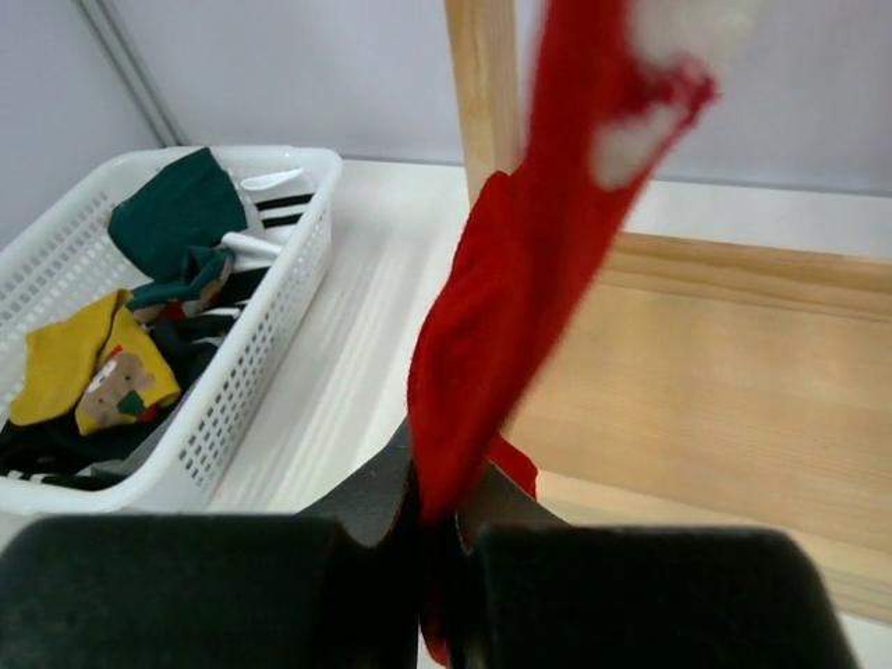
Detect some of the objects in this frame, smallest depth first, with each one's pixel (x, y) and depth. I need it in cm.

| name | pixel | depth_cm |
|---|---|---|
| wooden frame | [697, 381] | 39.0 |
| yellow sock | [131, 381] | 39.1 |
| yellow sock | [62, 356] | 43.4 |
| white plastic basket | [67, 259] | 48.9 |
| dark green sock | [193, 201] | 49.3 |

